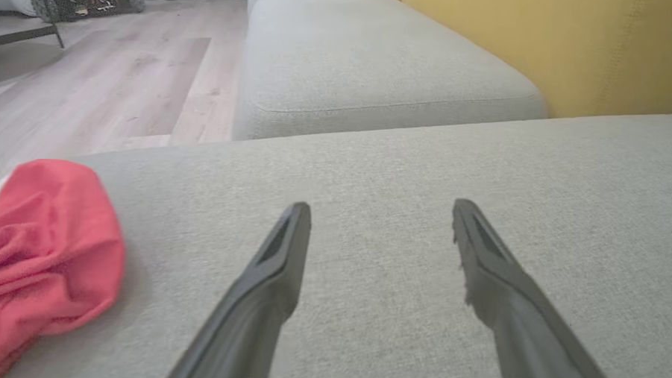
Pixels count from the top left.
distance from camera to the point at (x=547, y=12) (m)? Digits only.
0.658
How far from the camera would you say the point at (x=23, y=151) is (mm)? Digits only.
1158
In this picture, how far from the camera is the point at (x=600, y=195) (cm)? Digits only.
28.7
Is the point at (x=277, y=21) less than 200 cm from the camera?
Yep
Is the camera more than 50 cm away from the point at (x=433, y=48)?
Yep
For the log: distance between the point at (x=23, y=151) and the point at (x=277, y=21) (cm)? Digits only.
86.8
